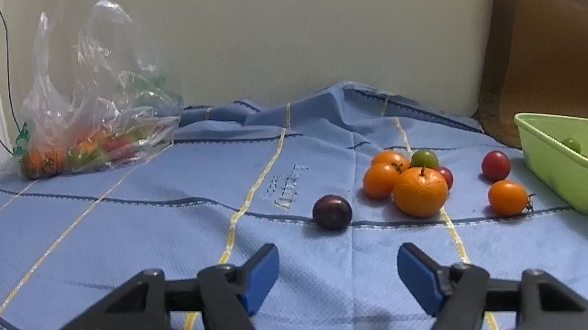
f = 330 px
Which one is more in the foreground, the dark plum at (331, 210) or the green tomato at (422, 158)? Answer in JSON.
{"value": "dark plum"}

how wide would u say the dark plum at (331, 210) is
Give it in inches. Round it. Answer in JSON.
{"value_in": 1}

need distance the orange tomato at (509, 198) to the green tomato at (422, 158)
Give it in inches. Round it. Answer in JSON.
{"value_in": 4}

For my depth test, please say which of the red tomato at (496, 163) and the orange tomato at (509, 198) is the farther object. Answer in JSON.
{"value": "red tomato"}

